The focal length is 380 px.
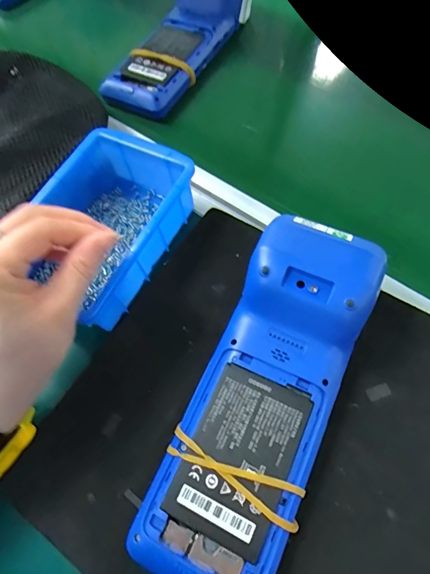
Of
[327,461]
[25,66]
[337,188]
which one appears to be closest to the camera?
[327,461]

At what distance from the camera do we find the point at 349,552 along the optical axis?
0.213 meters

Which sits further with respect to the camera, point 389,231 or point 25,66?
point 389,231

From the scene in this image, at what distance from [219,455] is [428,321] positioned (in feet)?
0.546

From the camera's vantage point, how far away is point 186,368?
0.265 metres

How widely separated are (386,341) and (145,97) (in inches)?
12.65

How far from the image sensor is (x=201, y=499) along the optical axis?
219 millimetres

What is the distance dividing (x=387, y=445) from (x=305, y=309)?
99 millimetres

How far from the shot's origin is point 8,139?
0.314m

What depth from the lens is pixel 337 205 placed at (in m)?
0.899

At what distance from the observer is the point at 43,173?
12.04 inches

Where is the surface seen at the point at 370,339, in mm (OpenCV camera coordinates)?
(105, 36, 258)

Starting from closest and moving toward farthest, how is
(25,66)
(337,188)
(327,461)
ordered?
(327,461), (25,66), (337,188)

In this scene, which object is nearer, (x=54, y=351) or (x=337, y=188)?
(x=54, y=351)

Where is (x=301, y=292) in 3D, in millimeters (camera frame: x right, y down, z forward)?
(53, 3, 232)

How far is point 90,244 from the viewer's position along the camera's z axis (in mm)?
223

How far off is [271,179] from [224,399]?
0.691 metres

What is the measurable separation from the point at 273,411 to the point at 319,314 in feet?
0.213

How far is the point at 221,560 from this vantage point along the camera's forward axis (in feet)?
0.690

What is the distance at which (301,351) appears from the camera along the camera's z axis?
0.242m

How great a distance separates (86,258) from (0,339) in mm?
61

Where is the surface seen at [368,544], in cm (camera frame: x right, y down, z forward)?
(8.4, 14.1, 21.3)

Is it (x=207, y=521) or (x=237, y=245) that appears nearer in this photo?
(x=207, y=521)
